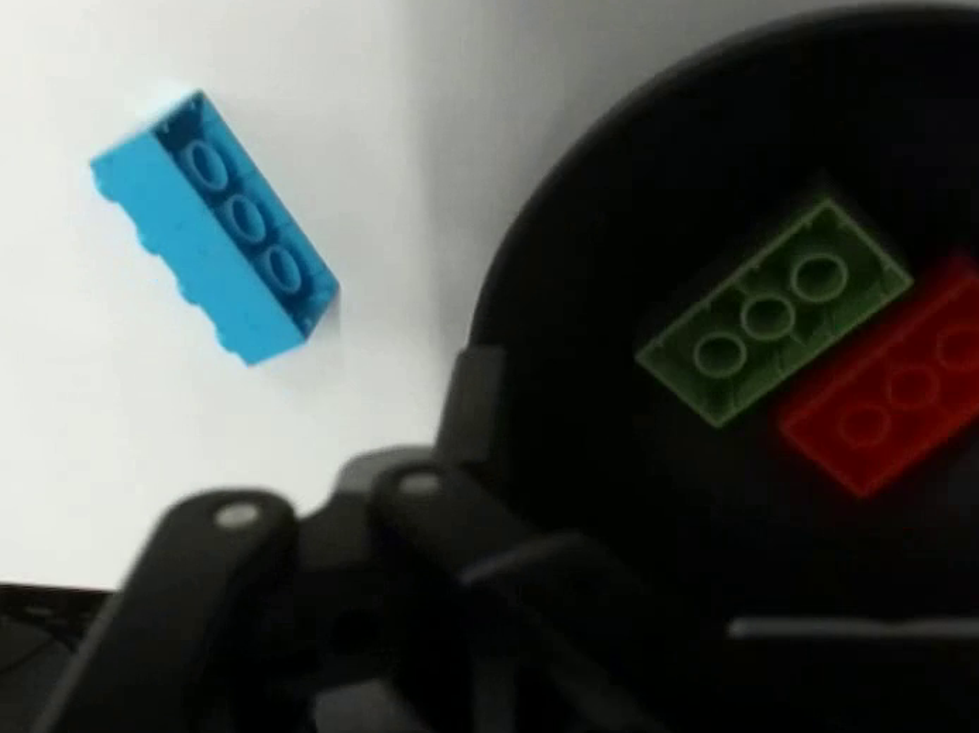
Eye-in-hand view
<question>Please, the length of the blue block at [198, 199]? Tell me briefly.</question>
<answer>6.2 cm, roughly.</answer>
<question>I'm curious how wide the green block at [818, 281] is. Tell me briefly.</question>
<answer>Around 3.0 cm across.</answer>
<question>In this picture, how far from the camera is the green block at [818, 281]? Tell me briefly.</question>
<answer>24.9 cm, roughly.</answer>
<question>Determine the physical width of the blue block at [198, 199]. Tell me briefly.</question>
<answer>About 3.3 cm.</answer>
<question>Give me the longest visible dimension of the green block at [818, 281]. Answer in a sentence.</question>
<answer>I make the green block at [818, 281] about 6.2 cm.</answer>
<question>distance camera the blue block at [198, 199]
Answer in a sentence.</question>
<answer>The blue block at [198, 199] sits about 24.7 cm away.</answer>
